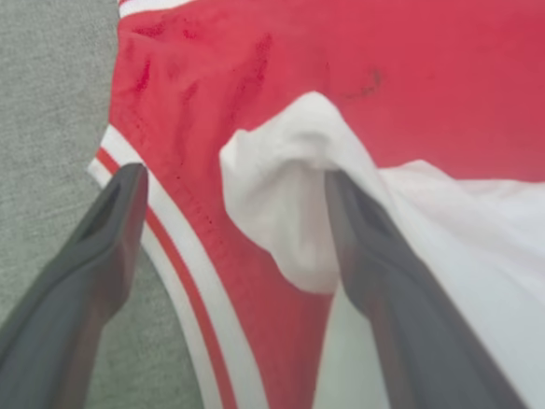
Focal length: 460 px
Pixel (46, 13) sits 0.189 m from the camera.
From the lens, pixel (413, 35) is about 0.188 m away.
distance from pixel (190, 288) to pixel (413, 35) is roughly 0.137 m
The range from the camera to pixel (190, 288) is 0.138 m.
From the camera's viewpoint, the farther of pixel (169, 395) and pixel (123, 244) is pixel (169, 395).
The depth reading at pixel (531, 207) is 0.153 m.
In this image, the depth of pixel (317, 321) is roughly 0.132 m.
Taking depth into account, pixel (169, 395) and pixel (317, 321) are 0.044 m apart.
